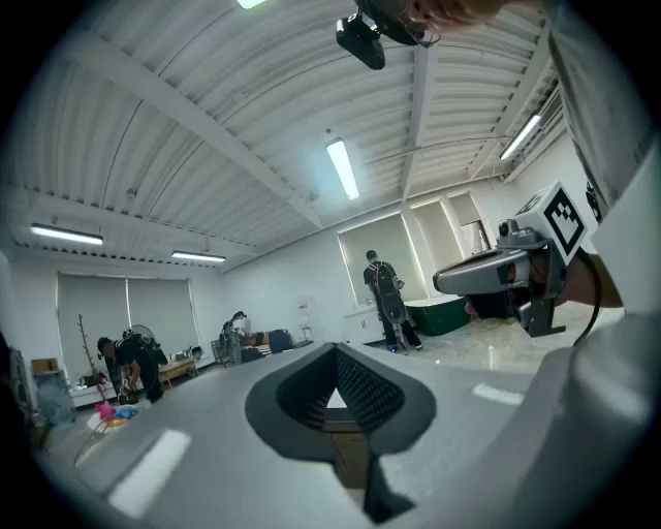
Please give distance of the spot at pixel [318, 229] from the spot at pixel [314, 333]. Give it in metres. No need to be exact. Reply in plain English.
Answer:
Just about 2.3 meters.
The spot at pixel [314, 333] or the spot at pixel [426, 246], which one's closer? Reply in plain English.
Answer:
It looks like the spot at pixel [426, 246] is nearer.
If you measured straight from the spot at pixel [426, 246] to the spot at pixel [429, 192] with a ruler, what would you get? Give it in metres. No need to be exact. Reply in plain English.
Answer:
Around 1.2 meters, point to point.
The spot at pixel [429, 192] or the spot at pixel [264, 293]: which one is farther away from the camera? Reply in plain English.
Answer:
The spot at pixel [264, 293].
How far back from the lens is the spot at pixel [318, 229]? Give it in metres. No need to be exact. Reply in plain English.
Answer:
It's roughly 3.4 meters from the lens.
What's the z-distance of the spot at pixel [218, 314] from the camera? Give it in metres. No need to be exact. Reply in plain English.
Answer:
3.9 meters from the camera.
